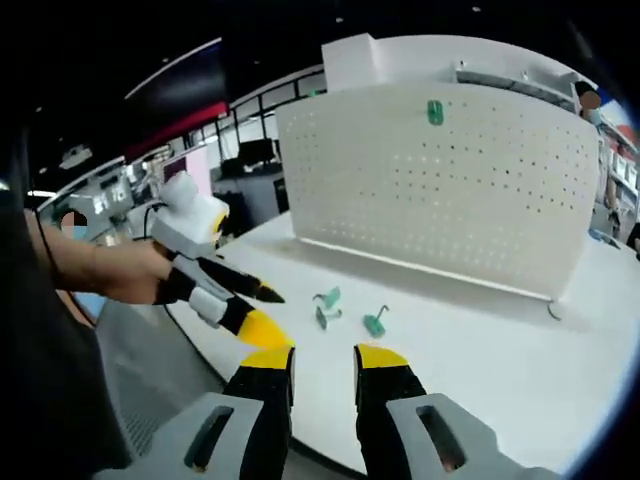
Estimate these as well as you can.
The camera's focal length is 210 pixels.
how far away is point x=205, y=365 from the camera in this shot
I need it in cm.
Around 26.3 centimeters

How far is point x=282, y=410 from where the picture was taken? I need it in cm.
Around 5.2 centimeters

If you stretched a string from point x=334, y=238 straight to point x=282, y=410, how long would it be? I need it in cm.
Around 48.2 centimeters

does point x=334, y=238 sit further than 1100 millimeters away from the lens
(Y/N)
N

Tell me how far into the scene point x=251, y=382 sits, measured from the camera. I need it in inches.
Around 2.5 inches

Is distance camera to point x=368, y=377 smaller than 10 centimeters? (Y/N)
Y

